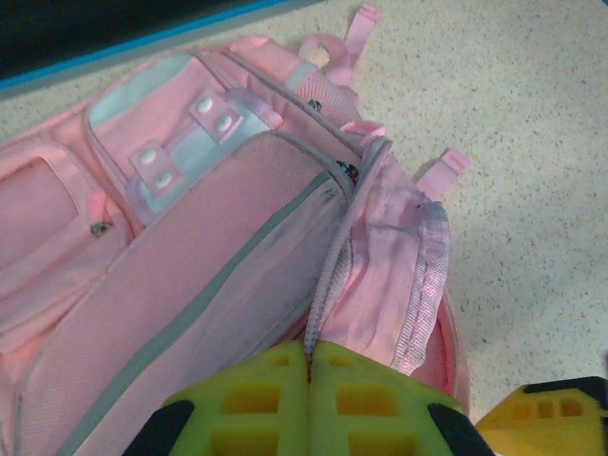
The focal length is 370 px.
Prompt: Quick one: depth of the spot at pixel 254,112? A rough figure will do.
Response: Roughly 31 cm

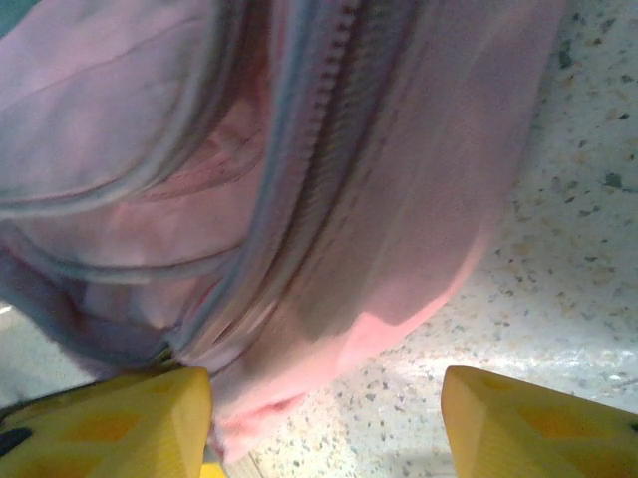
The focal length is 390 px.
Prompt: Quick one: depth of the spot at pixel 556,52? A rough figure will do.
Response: Roughly 9 cm

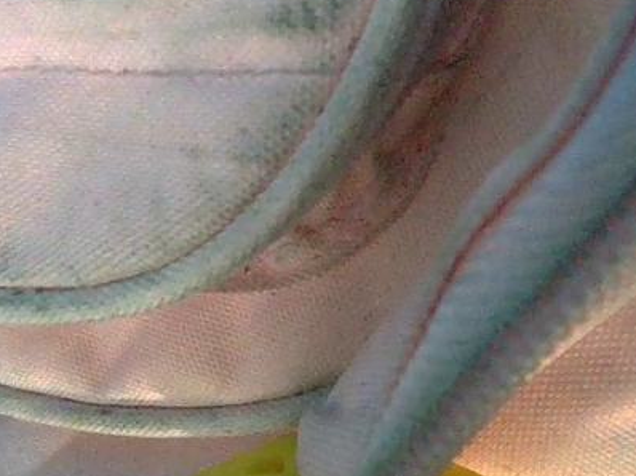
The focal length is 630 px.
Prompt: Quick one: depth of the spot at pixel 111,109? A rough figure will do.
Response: Roughly 9 cm

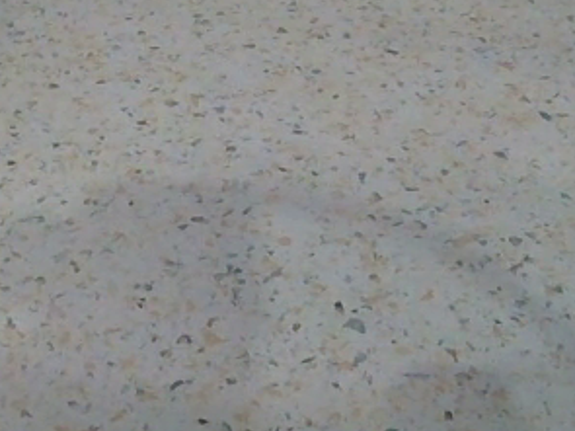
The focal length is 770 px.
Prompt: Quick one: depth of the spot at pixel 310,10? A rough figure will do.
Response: Roughly 29 cm

